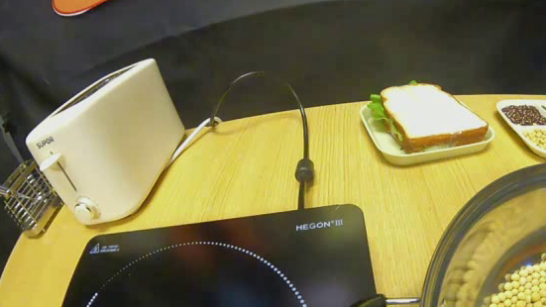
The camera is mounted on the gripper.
<question>For this image, is the black induction cooktop at pixel (203, 294) less than 80 mm away from the camera? True or false?</question>
<answer>false</answer>
<question>Need depth of the sandwich plate at pixel (426, 121) from the camera.</question>
<answer>304 mm</answer>
<question>Give me the range from the camera to pixel (211, 60).</question>
<answer>543 mm</answer>
